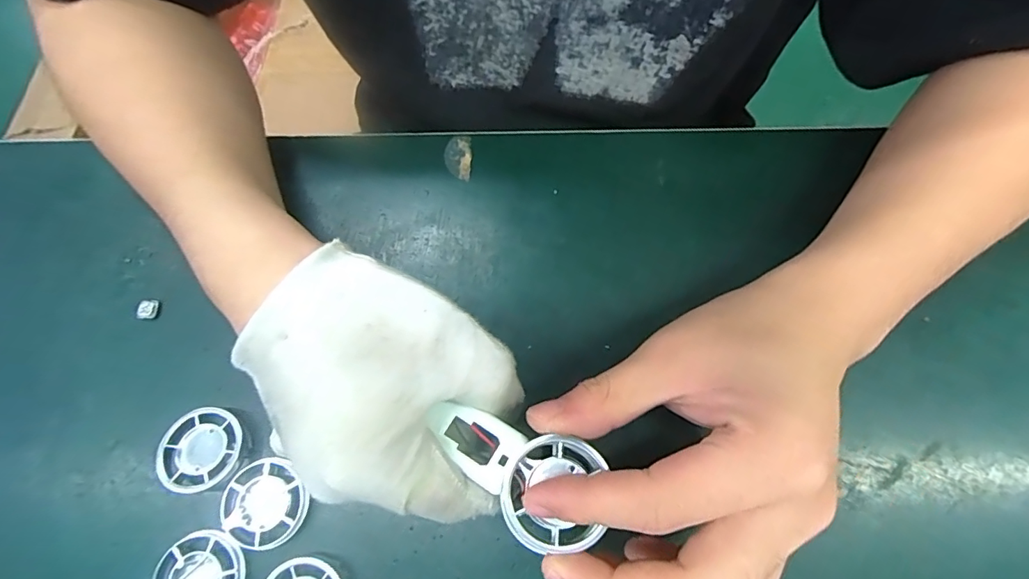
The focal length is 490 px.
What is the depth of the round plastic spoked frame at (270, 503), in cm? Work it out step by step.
Endpoints: (264, 457), (264, 550)
Real span ≈ 4.4 cm
Span in pixels = 550 − 457 = 93 px
Distance = focal length × real span ÷ span in pixels = 490 × 4.4 ÷ 93 = 23.2 cm
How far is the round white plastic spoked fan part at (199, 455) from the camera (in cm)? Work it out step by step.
Endpoints: (156, 451), (241, 451)
Real span ≈ 4.1 cm
Span in pixels = 241 − 156 = 85 px
Distance = focal length × real span ÷ span in pixels = 490 × 4.1 ÷ 85 = 23.6 cm
